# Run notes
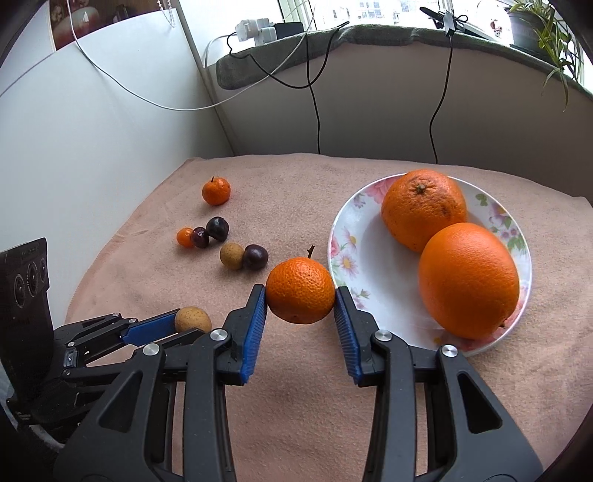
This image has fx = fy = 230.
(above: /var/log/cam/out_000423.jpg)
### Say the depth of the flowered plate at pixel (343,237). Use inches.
7.2

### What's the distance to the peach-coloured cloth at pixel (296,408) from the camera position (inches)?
4.8

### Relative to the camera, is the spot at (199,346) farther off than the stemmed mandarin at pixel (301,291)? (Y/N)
N

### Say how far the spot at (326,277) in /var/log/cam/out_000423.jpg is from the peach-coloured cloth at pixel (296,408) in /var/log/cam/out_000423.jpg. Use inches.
3.8

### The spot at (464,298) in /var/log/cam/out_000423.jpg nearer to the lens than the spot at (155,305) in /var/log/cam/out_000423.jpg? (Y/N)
Y

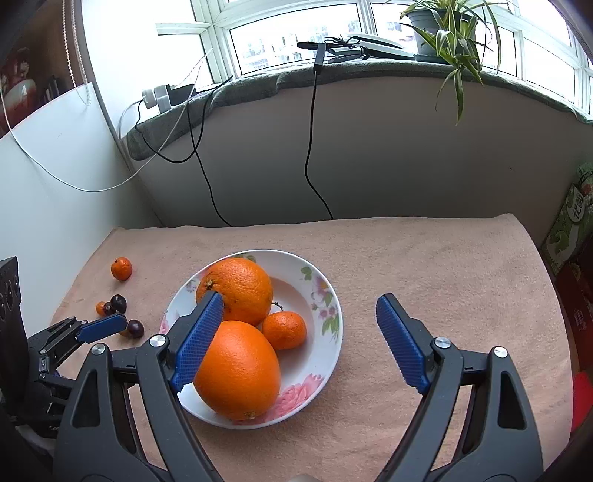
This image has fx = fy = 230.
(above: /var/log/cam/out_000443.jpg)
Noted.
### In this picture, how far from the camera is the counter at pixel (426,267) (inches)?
8.5

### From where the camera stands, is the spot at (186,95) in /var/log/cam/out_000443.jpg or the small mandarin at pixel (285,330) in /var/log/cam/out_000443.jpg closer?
small mandarin at pixel (285,330) in /var/log/cam/out_000443.jpg

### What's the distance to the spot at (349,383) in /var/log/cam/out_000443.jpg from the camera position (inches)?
6.0

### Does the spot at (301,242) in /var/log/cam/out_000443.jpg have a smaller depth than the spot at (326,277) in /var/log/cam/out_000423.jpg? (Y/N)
N

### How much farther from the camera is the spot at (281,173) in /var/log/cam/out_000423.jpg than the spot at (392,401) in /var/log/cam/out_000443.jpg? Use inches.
7.1

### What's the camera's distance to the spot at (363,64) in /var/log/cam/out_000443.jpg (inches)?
10.4

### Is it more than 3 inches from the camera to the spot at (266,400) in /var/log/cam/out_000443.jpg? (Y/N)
Y

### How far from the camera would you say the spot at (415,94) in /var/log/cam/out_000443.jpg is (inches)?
10.8

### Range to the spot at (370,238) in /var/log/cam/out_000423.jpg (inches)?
7.5

